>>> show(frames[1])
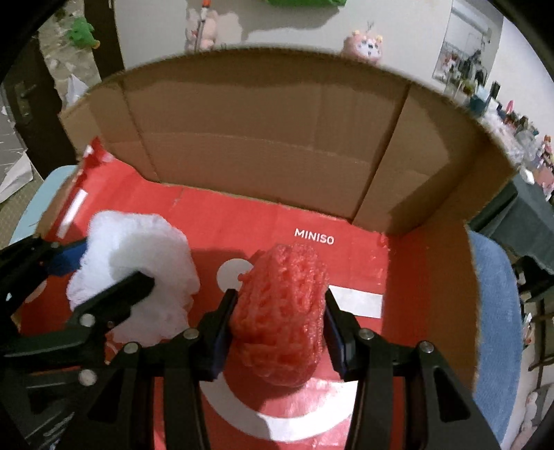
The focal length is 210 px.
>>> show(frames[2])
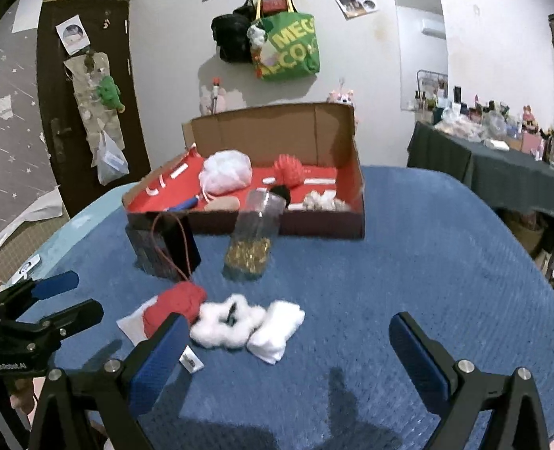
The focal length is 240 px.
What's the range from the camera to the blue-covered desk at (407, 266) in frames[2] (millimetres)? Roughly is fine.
224 millimeters from the camera.
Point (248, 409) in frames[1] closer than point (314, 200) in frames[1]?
Yes.
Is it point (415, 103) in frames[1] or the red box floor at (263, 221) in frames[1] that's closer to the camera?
The closer one is point (415, 103) in frames[1].
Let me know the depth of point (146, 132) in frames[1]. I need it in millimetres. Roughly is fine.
Close to 149 millimeters.
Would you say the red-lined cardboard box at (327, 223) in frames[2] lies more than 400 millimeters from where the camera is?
No.
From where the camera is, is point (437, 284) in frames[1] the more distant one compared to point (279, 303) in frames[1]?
Yes.
